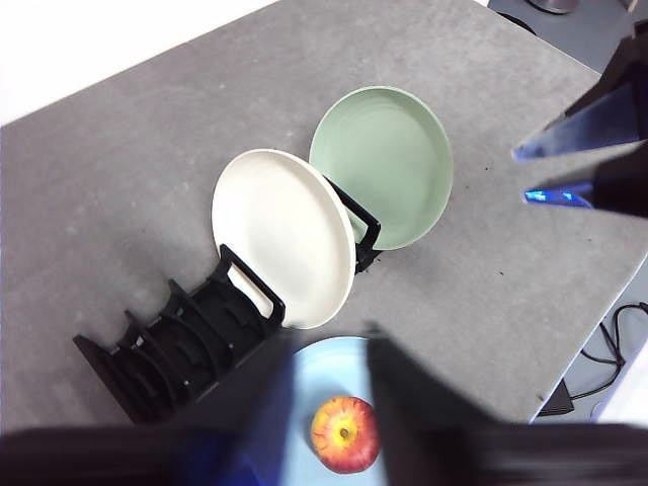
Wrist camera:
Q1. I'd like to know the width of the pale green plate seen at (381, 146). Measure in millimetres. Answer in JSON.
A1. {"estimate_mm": 190}

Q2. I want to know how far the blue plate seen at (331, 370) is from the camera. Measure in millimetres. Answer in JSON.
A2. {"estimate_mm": 522}

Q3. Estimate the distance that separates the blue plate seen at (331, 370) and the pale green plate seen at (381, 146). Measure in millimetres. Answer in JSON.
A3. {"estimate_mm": 280}

